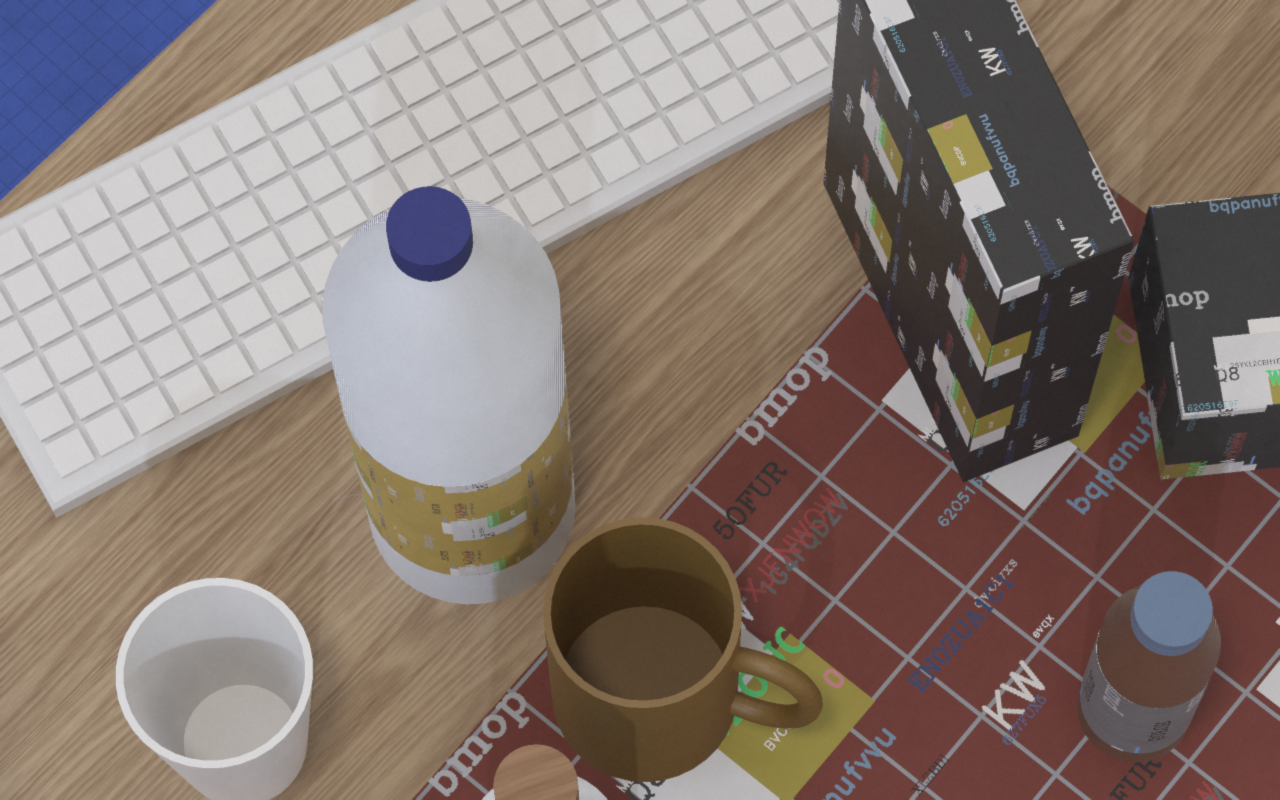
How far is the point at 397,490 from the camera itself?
5.085 ft

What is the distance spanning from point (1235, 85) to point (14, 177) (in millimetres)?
1052

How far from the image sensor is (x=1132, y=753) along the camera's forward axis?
1634mm

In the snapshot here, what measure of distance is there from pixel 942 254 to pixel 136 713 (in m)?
0.363

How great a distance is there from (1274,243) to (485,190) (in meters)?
0.339

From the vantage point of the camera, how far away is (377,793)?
1.646 m

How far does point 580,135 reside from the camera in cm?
172.7

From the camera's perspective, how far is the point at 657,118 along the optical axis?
5.674 feet

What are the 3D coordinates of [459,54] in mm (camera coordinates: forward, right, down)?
(1741, -79, -151)

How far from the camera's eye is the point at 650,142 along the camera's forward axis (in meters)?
1.726

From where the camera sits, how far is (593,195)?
1721 mm

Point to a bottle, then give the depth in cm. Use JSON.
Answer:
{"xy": [1149, 668], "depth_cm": 154.2}

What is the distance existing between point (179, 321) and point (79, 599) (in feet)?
0.416

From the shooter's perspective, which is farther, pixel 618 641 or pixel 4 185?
pixel 4 185

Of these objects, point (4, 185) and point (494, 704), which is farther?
point (4, 185)

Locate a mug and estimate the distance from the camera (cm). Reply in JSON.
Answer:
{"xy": [653, 644], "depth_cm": 166.1}

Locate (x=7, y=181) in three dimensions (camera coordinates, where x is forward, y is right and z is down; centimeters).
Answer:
(256.4, -40.8, -14.1)

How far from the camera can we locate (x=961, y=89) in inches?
59.36
